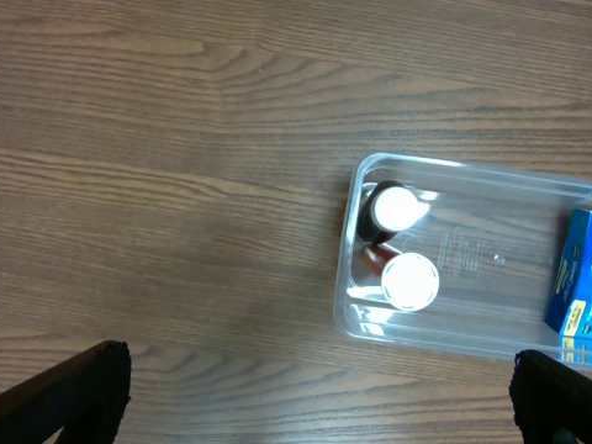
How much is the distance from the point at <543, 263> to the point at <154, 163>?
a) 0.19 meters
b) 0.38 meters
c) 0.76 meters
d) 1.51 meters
b) 0.38 meters
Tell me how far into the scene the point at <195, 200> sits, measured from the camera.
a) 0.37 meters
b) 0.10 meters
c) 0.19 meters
a) 0.37 meters
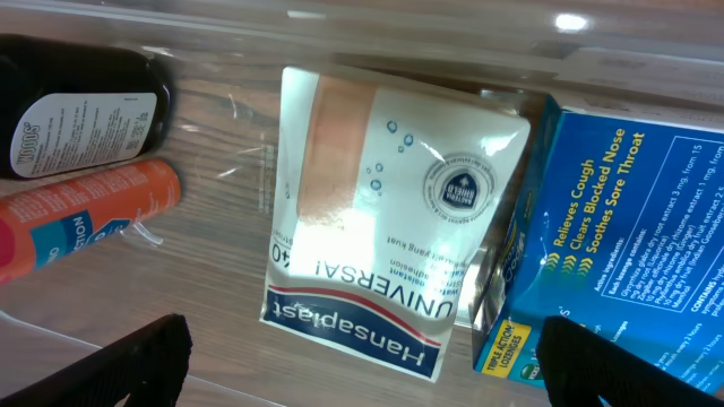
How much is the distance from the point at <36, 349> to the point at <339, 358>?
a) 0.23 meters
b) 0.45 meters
a) 0.23 meters
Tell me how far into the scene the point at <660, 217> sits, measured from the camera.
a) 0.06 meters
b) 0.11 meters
b) 0.11 meters
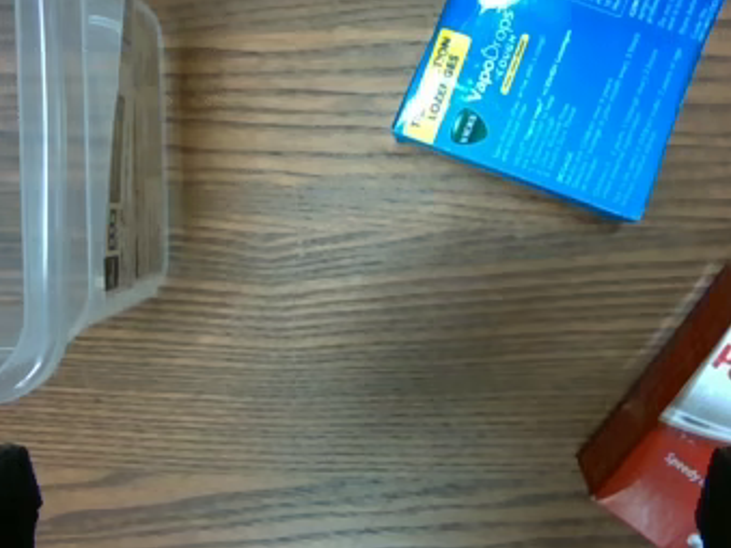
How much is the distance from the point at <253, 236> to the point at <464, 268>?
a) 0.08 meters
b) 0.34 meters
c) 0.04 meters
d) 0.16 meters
a) 0.08 meters
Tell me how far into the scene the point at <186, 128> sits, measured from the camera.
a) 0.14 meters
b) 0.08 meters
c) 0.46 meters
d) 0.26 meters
d) 0.26 meters
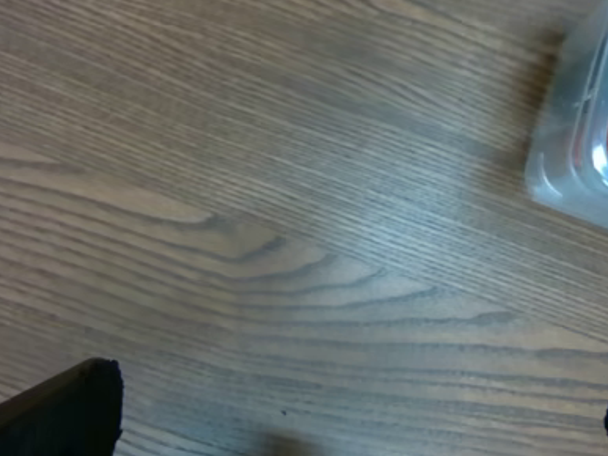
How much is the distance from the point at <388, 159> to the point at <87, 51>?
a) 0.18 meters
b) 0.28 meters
a) 0.18 meters
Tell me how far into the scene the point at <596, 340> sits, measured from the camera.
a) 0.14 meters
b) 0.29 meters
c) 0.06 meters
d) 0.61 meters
b) 0.29 meters
